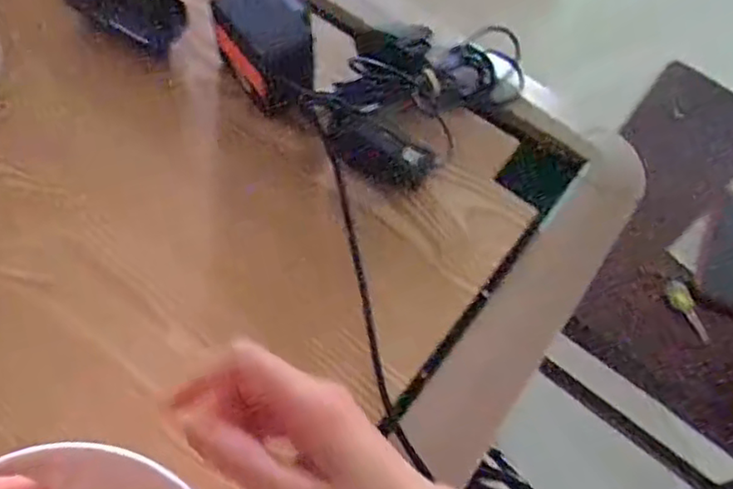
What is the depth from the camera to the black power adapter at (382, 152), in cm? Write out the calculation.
Edge pixels: (328, 125), (426, 178)
Real span parallel to the image plane ≈ 8.4 cm
Apparent span = √((426 − 328)² + (178 − 125)²) = 111 px
Focal length ≈ 650 px
Depth = focal length × real span / apparent span = 650 × 8.4 / 111 = 49.2 cm
